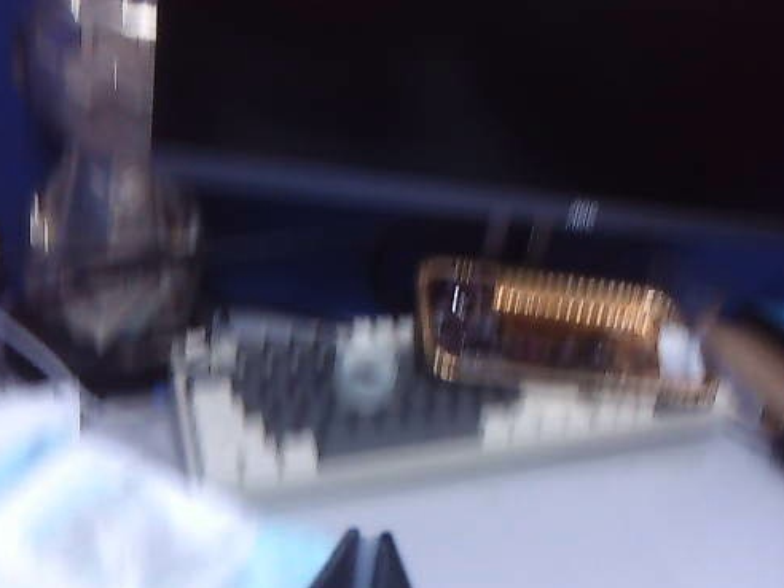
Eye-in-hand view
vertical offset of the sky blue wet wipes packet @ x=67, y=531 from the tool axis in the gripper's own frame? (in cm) Shift 19.7 centimeters down.
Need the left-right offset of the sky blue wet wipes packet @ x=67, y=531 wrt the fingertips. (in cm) It's 16.5 centimeters to the left.
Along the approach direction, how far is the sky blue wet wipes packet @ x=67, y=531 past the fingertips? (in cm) Roughly 16.7 centimeters.
